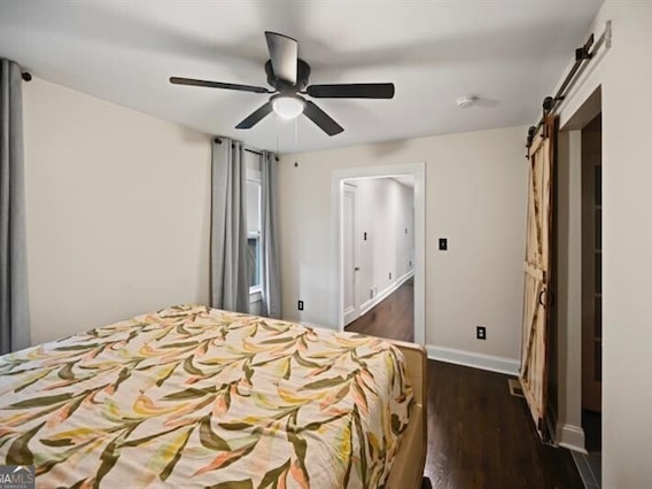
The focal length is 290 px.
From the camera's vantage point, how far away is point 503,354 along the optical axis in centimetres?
285

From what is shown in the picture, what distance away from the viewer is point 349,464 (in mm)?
859

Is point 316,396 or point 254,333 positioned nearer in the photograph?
point 316,396

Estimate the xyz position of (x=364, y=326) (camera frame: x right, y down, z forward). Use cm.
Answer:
(56, 118, 423)

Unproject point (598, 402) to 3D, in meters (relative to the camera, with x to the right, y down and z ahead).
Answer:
(2.04, 1.18, 2.16)

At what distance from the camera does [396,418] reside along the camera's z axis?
1.32 metres

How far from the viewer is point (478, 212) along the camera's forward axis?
2.94m

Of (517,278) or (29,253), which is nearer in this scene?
(29,253)

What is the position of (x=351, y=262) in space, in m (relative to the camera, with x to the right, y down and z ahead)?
(0.39, 0.26, 4.37)

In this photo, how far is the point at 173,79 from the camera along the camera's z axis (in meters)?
1.51

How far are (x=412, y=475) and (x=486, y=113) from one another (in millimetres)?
2623

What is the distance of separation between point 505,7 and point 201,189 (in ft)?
9.14

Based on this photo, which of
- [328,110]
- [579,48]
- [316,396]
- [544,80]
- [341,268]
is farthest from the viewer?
[341,268]

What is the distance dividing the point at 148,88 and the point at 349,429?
8.14ft

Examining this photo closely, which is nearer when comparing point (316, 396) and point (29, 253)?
point (316, 396)

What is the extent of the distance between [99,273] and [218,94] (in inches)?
65.0

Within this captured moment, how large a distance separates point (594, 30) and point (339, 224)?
2.69m

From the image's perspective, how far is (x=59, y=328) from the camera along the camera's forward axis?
2.11m

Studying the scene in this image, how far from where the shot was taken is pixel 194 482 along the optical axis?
0.74 metres

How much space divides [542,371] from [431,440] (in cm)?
85

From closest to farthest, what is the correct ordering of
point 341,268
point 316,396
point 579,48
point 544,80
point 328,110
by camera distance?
point 316,396
point 579,48
point 544,80
point 328,110
point 341,268

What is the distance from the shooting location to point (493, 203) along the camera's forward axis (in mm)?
2877

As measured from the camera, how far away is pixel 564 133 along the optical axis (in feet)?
6.06
